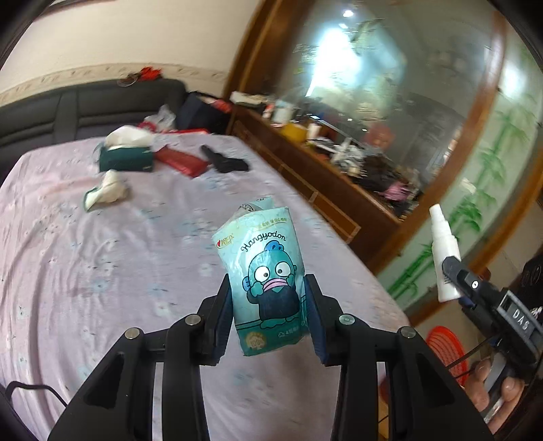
<question>Under 60 mm from the camera, the spot at column 277, row 271?
A) No
B) Yes</question>
<answer>A</answer>
<question>How far back from the lens is the spot at column 360, row 302?
A) 744 mm
B) 371 mm</question>
<answer>B</answer>
<question>Calculate the distance from the spot at column 360, row 302 to the spot at column 118, row 93.
A) 1648 mm
B) 997 mm</question>
<answer>A</answer>
<question>How much further from the lens than the spot at column 291, row 235 is the spot at column 193, row 269?
A) 294 mm
B) 192 mm</question>
<answer>B</answer>
<question>camera to the spot at column 306, row 319 distance pls
A) 221 mm
B) 104 mm</question>
<answer>B</answer>
<question>How far are the spot at column 306, row 319 and the spot at column 291, row 235 from each other?
A) 47 mm
B) 301 mm
C) 162 mm
D) 87 mm</question>
<answer>A</answer>
